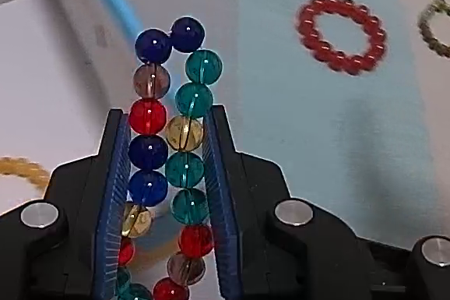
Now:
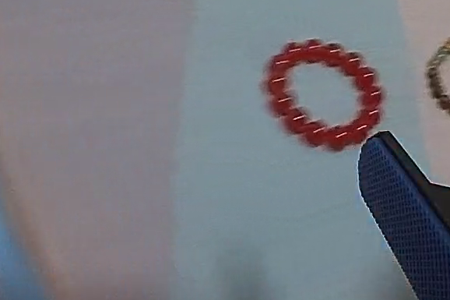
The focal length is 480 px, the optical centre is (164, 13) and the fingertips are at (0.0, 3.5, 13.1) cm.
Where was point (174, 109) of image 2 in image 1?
[231, 42]
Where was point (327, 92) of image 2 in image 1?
[344, 33]
